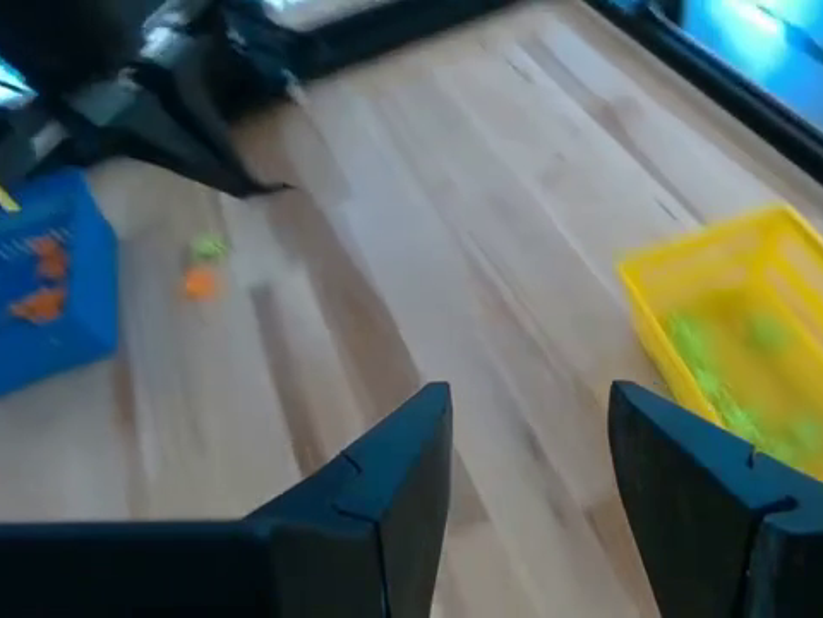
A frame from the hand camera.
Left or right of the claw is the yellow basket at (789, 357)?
right
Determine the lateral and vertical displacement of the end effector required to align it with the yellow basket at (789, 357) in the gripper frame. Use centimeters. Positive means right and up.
16.6, -8.5
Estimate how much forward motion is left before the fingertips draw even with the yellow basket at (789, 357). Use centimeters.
20.0
